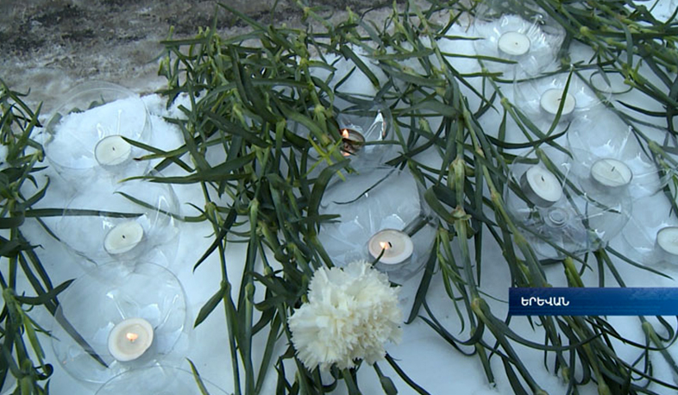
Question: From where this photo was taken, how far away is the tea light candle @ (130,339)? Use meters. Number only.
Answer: 0.701

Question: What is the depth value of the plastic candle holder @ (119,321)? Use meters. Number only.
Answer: 0.725

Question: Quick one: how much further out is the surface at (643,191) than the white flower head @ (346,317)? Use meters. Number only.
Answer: 0.220

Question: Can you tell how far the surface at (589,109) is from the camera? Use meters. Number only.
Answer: 0.864

